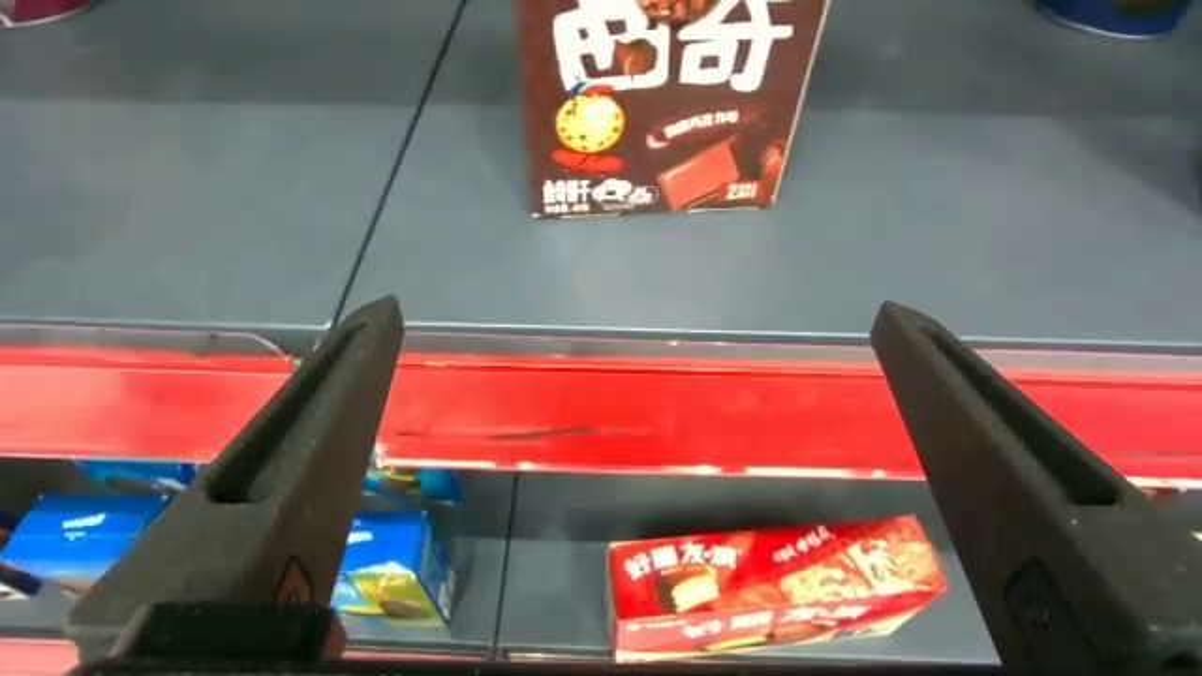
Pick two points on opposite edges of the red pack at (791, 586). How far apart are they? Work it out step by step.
Actual span ≈ 25.0 cm
Endpoints: (612, 604), (943, 571)
Span in the image = √((943 − 612)² + (604 − 571)²) = 333 px
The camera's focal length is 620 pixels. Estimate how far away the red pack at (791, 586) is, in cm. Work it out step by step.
Distance = focal length × actual span / span in the image = 620 × 25.0 / 333 = 46.5 cm
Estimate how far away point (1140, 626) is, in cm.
6.2
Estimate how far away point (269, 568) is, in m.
0.07
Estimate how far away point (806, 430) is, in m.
0.21
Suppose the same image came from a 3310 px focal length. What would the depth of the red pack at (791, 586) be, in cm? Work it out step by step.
Distance = focal length × actual span / span in the image = 3310 × 25.0 / 333 = 248.5 cm
